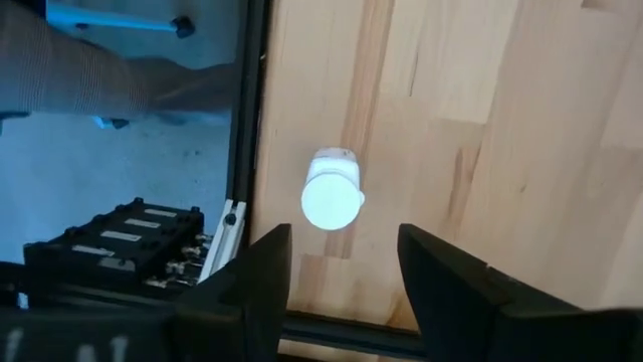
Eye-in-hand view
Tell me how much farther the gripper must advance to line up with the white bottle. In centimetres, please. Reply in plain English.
Estimated 10.3 cm.

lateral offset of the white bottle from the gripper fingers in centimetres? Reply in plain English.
0.4 cm to the left, approximately.

